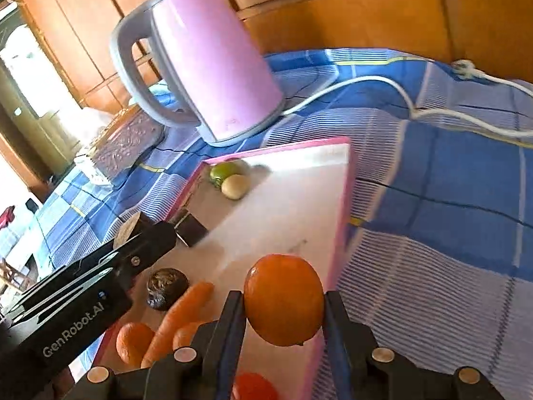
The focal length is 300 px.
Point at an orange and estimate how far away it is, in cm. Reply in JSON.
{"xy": [282, 286], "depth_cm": 11.0}
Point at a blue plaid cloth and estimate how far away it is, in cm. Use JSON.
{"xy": [519, 260], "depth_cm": 16.9}
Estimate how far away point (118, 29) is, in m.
0.258
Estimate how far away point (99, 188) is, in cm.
55.3
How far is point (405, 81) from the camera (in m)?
0.364
